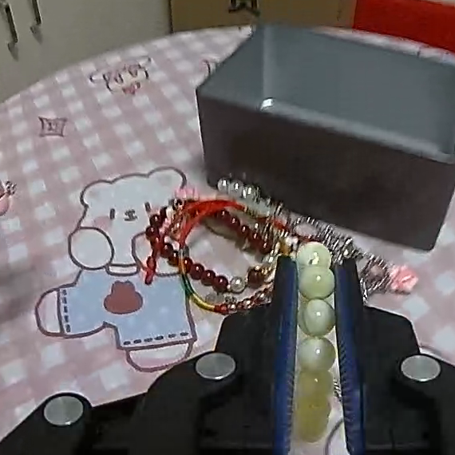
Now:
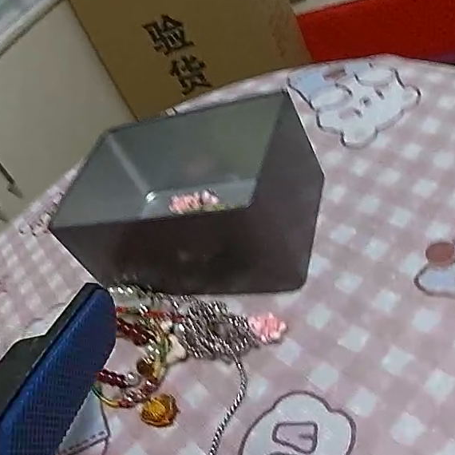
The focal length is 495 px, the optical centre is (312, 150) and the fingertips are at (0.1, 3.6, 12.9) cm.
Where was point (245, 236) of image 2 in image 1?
[400, 185]
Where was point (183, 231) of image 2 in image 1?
[345, 156]
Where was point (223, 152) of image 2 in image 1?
[391, 99]
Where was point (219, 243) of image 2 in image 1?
[370, 181]
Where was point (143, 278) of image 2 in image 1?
[265, 184]
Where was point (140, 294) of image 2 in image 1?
[258, 198]
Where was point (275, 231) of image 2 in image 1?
[443, 193]
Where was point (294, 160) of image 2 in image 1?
out of view
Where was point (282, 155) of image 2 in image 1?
out of view
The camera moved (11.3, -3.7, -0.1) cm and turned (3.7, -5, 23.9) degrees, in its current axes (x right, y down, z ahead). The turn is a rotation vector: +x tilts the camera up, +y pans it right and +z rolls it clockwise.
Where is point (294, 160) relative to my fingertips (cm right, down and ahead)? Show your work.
In image 1: out of view, so can't triangulate
Estimated depth ≈ 27.0 cm
Right of the camera = (x - centre x) * depth / focal length = (294 - 312) * 27.0 / 495 = -1.0 cm
Down from the camera = (y - centre y) * depth / focal length = (160 - 150) * 27.0 / 495 = 0.5 cm
From the fingertips = (right, down, depth) - fingertips = (-1.0, 0.5, 27.0) - (0.1, 3.6, 12.9) = (-1.1, -3.1, 14.1) cm
Between the fingers? no
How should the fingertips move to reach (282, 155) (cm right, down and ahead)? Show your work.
In image 1: out of view, so can't triangulate
Estimated depth ≈ 25.4 cm
Right of the camera = (x - centre x) * depth / focal length = (282 - 312) * 25.4 / 495 = -1.5 cm
Down from the camera = (y - centre y) * depth / focal length = (155 - 150) * 25.4 / 495 = 0.3 cm
From the fingertips = (right, down, depth) - fingertips = (-1.5, 0.3, 25.4) - (0.1, 3.6, 12.9) = (-1.6, -3.3, 12.5) cm
Between the fingers? no
